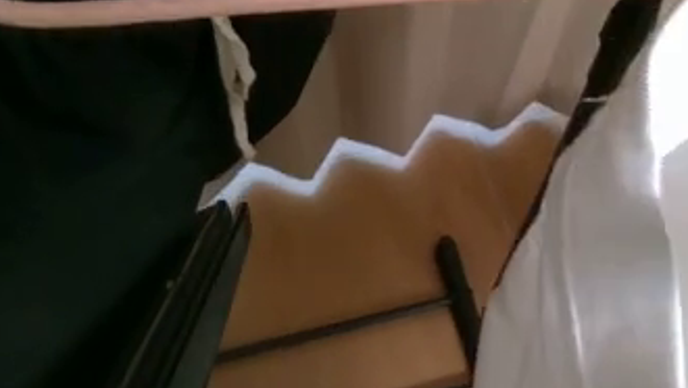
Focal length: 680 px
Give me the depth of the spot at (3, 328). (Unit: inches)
About 14.0 in
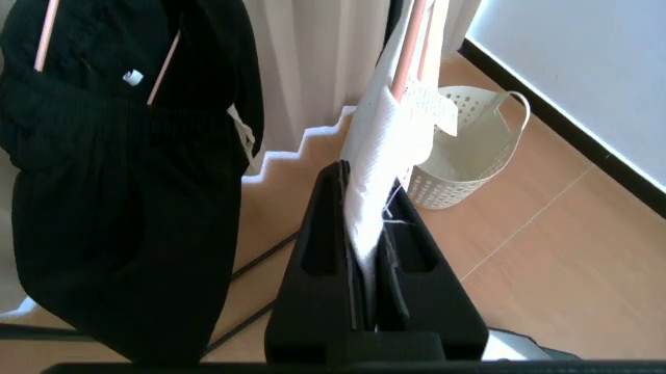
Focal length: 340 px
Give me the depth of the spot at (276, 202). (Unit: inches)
About 49.1 in
